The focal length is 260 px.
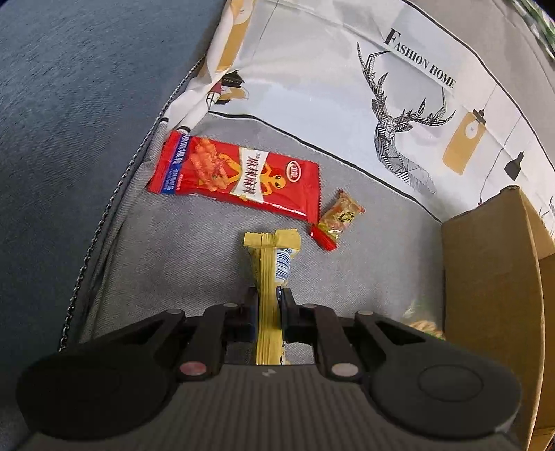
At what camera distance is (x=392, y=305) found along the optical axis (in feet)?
0.74

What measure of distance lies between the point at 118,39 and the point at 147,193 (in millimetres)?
123

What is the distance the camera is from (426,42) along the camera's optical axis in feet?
0.81

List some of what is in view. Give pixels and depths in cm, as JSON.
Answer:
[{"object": "yellow snack packet", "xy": [269, 278], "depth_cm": 15.0}, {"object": "red snack bag", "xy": [239, 173], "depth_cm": 21.2}, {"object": "grey seat", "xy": [173, 264], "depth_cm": 17.4}, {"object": "small brown-and-red packet", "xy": [338, 220], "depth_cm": 22.5}]

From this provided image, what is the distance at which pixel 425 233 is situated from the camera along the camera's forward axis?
28.3 cm

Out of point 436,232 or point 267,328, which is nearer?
point 267,328

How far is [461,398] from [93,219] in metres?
0.18

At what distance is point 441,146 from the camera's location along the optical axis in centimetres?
34.9

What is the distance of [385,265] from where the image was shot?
0.786 ft

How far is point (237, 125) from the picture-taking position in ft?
0.80

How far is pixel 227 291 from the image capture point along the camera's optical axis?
18.0cm

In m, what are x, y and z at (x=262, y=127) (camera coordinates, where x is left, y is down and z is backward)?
(0.008, -0.109, -0.253)

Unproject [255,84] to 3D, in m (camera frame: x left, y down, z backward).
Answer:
(0.019, -0.186, -0.290)

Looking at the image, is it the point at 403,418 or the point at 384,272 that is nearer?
the point at 403,418

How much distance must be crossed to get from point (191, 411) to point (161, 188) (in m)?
0.17

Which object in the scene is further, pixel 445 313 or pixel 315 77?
pixel 315 77

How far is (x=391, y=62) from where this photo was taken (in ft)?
0.94

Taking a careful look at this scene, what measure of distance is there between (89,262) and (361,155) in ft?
0.97
